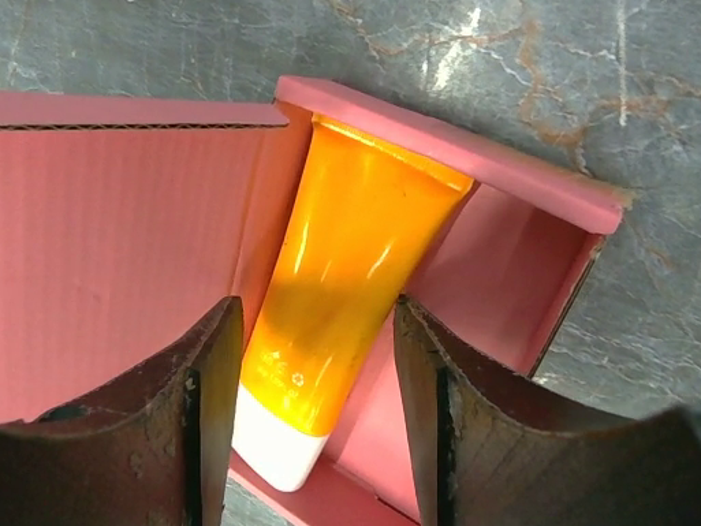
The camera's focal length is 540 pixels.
Report the depth value at the spot at column 573, row 53.
Answer:
~4.6 inches
Report the depth value at the orange tube near column 349, row 271.
Answer:
~5.4 inches
Report the depth value at the spot at column 331, row 82.
Answer:
~5.5 inches
